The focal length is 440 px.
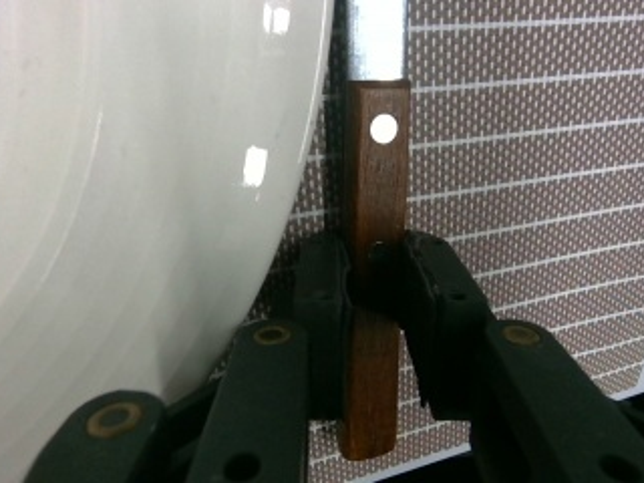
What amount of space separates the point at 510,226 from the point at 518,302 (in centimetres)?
2.5

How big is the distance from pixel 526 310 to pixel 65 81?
12.6cm

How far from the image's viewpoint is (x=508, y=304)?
0.126 m

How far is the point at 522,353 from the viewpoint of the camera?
2.48 inches

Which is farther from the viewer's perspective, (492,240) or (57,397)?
(492,240)

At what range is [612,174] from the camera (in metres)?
0.120

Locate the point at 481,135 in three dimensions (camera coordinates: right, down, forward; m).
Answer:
(0.039, -0.026, 0.105)

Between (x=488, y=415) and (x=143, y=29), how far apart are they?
0.243ft

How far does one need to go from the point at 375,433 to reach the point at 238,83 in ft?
0.265

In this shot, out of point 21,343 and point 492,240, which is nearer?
point 21,343

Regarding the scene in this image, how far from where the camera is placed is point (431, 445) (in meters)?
0.140

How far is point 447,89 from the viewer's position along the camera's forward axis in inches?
3.90

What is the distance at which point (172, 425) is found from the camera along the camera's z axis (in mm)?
57

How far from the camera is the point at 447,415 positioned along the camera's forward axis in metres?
0.076

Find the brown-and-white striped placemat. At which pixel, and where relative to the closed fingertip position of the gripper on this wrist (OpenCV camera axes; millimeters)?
[554,182], offset (51, -24, 4)

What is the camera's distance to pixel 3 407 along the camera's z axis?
0.210 ft

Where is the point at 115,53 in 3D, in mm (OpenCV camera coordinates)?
(-26, -24, 56)

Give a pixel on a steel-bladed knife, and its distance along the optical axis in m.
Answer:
[375,202], 0.084 m
